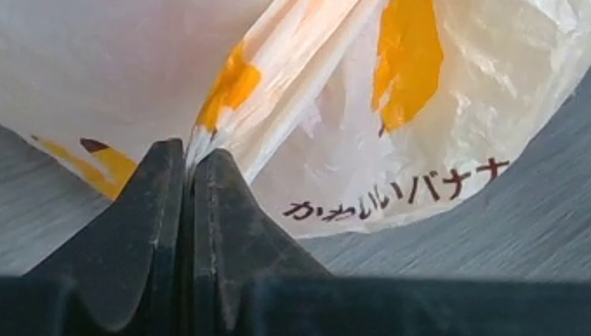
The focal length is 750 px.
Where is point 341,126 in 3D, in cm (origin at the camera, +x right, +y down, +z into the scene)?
(1.2, -1.2, 20.6)

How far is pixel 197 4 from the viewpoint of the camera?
16.6 centimetres

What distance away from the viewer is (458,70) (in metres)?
0.225

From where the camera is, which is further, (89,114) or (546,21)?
(546,21)

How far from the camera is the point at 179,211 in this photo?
10.9cm

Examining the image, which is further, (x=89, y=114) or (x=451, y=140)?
(x=451, y=140)

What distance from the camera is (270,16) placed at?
0.158 meters

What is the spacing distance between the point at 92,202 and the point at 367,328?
246 mm

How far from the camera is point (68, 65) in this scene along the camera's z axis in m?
0.183

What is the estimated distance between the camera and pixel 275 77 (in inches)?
6.18

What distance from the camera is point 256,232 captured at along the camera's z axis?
0.330 feet

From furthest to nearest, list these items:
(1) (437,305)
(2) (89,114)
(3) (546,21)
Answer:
(3) (546,21) → (2) (89,114) → (1) (437,305)

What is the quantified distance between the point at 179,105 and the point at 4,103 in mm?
55

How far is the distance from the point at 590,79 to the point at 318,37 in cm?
30.9

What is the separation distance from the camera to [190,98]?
17.7 centimetres

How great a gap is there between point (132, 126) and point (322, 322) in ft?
0.510

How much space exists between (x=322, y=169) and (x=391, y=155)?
0.027 m

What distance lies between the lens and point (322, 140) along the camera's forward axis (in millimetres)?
207

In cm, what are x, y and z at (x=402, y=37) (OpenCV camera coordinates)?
(3.0, -3.8, 22.0)

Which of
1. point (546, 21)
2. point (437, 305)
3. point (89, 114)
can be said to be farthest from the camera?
point (546, 21)

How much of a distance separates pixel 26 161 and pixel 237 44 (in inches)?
5.22

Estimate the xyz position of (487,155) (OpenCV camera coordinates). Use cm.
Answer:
(5.5, -0.4, 23.1)

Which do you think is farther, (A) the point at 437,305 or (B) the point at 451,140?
(B) the point at 451,140
